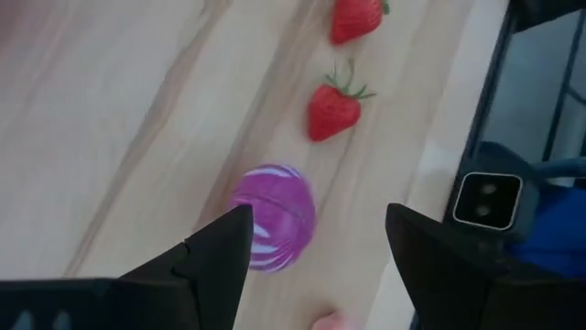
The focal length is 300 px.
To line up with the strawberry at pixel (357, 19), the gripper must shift right.
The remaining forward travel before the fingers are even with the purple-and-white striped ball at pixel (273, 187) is 4 cm.
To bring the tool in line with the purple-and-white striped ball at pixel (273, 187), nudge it left.
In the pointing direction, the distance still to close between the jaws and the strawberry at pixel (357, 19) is 11 cm.
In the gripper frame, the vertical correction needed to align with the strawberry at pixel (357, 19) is 8 cm up.
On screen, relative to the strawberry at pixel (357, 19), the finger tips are lower.
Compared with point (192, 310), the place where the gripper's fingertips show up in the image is higher.
